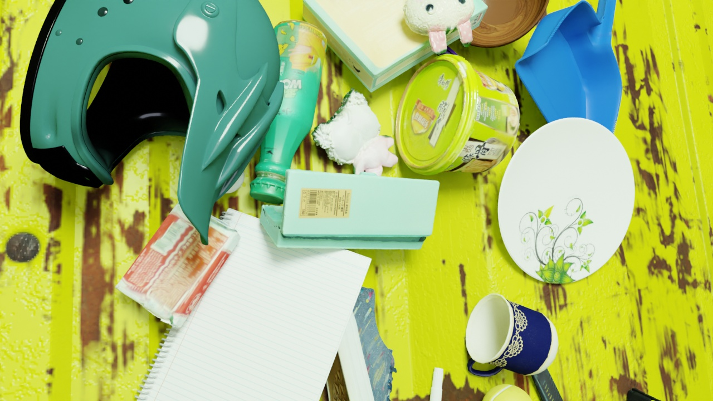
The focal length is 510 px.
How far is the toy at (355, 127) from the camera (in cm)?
63.6
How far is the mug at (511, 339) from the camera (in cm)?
64.1
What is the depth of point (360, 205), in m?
0.53
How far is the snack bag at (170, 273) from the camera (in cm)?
53.6
